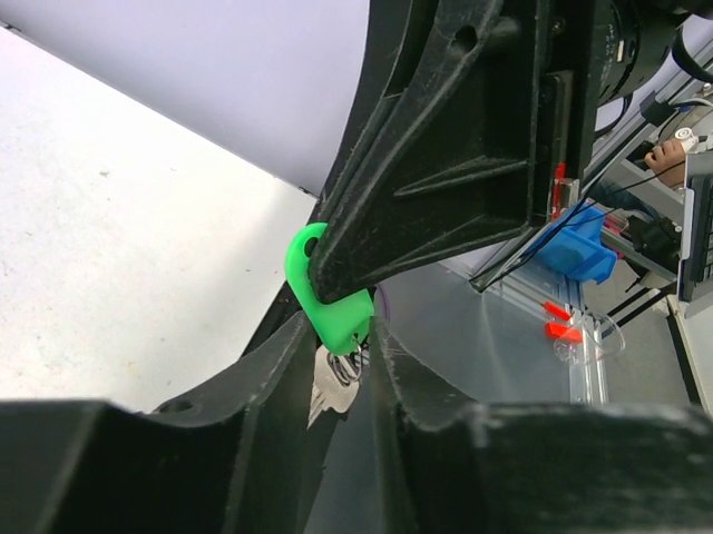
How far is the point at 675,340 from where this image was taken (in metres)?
2.463

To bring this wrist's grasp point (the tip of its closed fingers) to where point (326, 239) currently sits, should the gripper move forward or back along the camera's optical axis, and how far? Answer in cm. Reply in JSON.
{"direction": "back", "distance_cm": 2.8}

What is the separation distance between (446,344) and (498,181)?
603 millimetres

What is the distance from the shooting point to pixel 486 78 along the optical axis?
13.5 cm

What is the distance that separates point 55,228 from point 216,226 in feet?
0.694

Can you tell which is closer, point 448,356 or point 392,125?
point 392,125

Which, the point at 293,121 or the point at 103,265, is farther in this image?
the point at 293,121

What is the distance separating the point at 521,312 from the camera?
845mm

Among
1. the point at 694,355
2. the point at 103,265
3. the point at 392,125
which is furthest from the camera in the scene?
the point at 694,355

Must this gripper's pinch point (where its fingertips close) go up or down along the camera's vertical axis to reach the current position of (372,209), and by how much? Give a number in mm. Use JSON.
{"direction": "up", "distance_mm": 35}

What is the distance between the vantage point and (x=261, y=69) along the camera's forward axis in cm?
71.5

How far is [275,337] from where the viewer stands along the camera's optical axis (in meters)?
0.117

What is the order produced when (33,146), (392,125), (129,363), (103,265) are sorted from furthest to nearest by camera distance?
(33,146) > (103,265) > (129,363) > (392,125)

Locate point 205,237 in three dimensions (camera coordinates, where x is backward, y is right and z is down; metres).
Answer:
(-0.660, -0.224, -0.052)

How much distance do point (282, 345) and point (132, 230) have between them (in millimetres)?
592

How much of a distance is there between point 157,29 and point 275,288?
48.3 cm

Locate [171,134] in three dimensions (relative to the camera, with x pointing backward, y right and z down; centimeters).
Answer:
(-75.9, -31.9, -24.1)

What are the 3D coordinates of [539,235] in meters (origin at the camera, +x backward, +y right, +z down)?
(-0.721, 0.307, -0.061)

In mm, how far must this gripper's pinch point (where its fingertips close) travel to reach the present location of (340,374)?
474

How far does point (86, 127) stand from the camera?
0.694m

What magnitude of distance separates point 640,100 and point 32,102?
2.916 ft

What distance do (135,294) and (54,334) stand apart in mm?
100

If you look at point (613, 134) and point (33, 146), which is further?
point (33, 146)

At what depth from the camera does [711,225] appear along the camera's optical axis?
481mm

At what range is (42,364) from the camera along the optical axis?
18.73 inches

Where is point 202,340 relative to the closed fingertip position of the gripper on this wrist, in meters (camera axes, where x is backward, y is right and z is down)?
(-0.414, -0.191, 0.072)

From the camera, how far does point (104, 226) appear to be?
60.4cm
